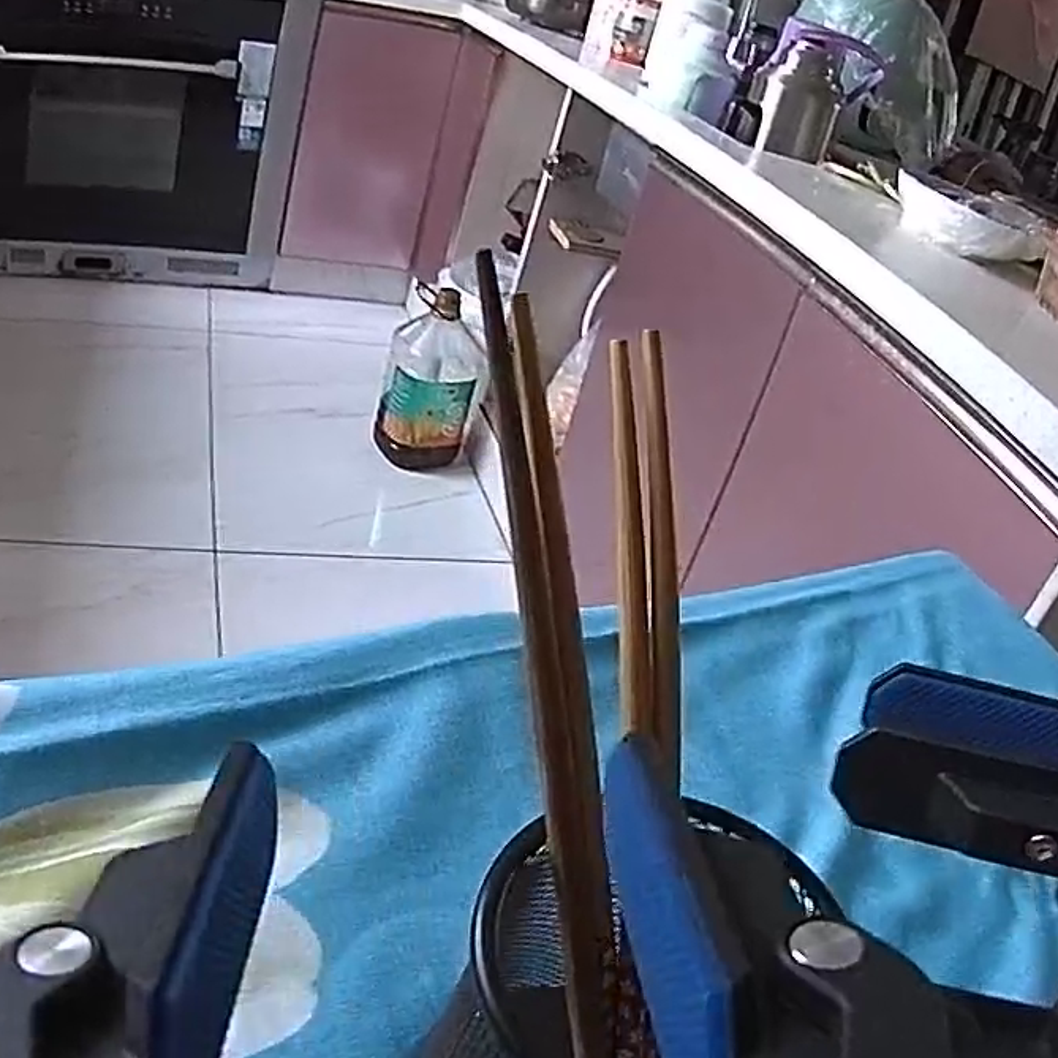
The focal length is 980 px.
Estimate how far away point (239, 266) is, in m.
2.317
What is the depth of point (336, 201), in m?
2.269
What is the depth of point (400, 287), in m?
2.436
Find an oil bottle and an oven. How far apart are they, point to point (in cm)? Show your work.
Oil bottle: at (429, 396), depth ≈ 177.9 cm
Oven: at (111, 128), depth ≈ 204.4 cm
Offset in the image plane ≈ 100.3 cm
Depth offset = 204.4 - 177.9 = 26.5 cm
Total distance = √(offset in the image plane² + depth offset²) = √(100.3² + 26.5²) = 103.7 cm
